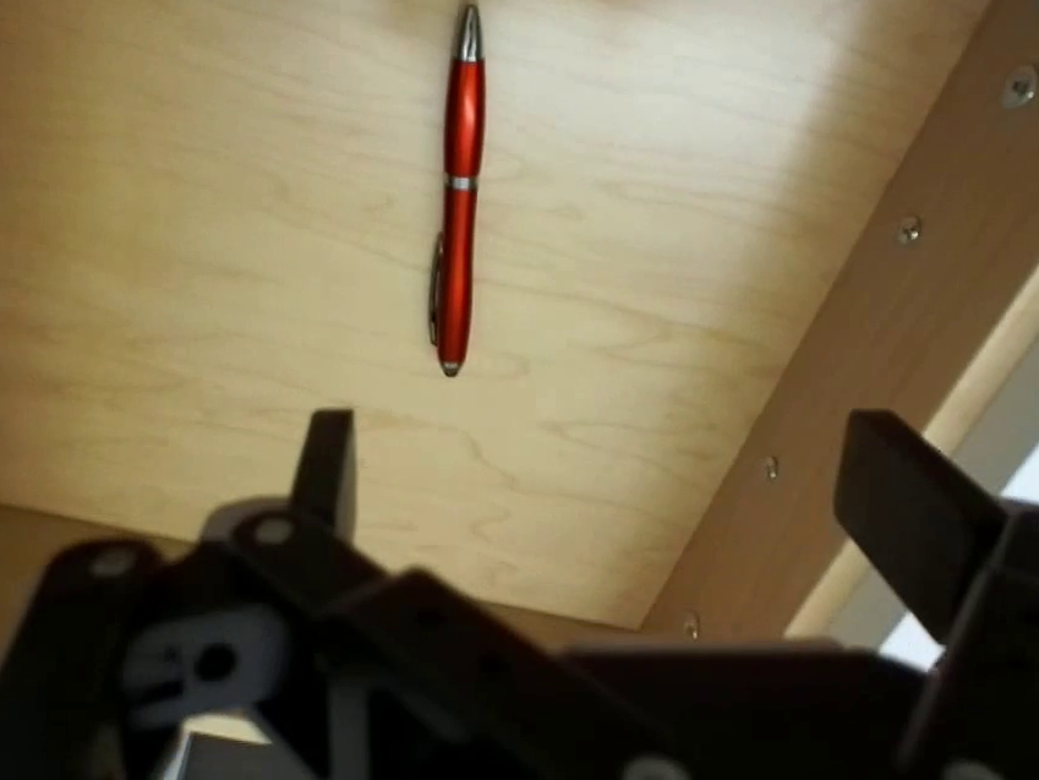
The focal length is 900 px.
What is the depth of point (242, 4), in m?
0.286
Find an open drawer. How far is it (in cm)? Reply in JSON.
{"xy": [162, 203], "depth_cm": 32.3}
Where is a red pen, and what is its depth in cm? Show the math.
Position in the image: (460, 192)
Opposite edges: (445, 374), (470, 1)
Size in pixels = √((470 - 445)² + (374 - 1)²) = 374 px
True size ≈ 13.7 cm
Distance from the camera = focal length × true size / size in pixels = 900 × 13.7 / 374 = 33.0 cm
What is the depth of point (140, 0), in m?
0.286
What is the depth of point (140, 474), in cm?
39.1
